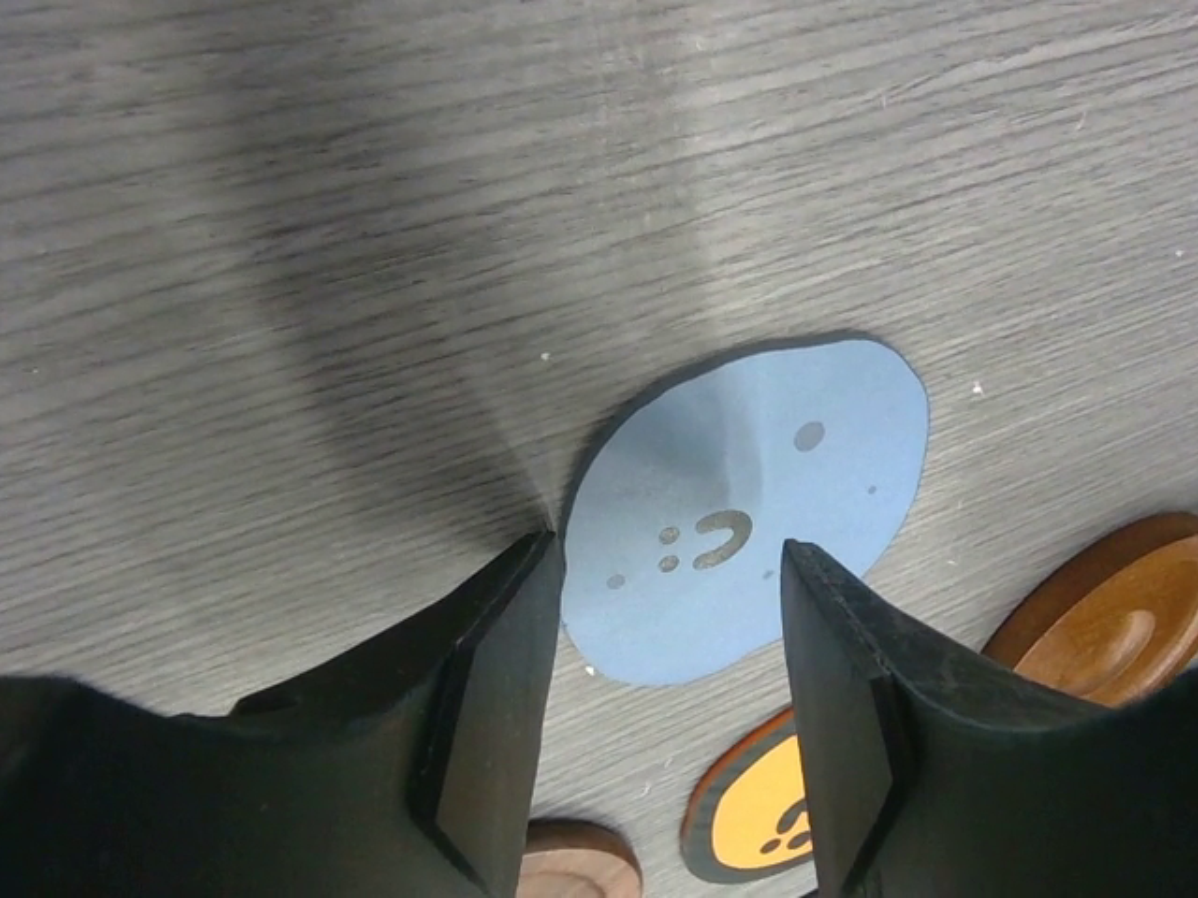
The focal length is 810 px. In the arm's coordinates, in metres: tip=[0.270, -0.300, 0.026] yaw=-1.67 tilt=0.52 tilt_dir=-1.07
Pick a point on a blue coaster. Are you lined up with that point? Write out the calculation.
Blue coaster: at (760, 457)
Going straight down, the gripper lands at: (643, 521)
Offset right in the picture ≈ 0.024 m
Offset up in the picture ≈ 0.009 m
Picture right, in the arm's axes = (cos(yaw), sin(yaw)) = (cos(-1.67), sin(-1.67)) = (-0.099, -0.995)
Picture up, in the arm's axes = (-sin(yaw), cos(yaw)) = (0.995, -0.099)
Move = offset right * picture right + offset up * picture up = 0.024 * (-0.099, -0.995) + 0.009 * (0.995, -0.099) = (0.007, -0.025) m
Target = tip + move = (0.270, -0.300) + (0.007, -0.025) = (0.277, -0.325) m
Length of the move = sqrt(0.007^2 + (-0.025)^2) = 0.026 m
Lined up (within 0.02 m)? 0.026 >= 0.02, so no
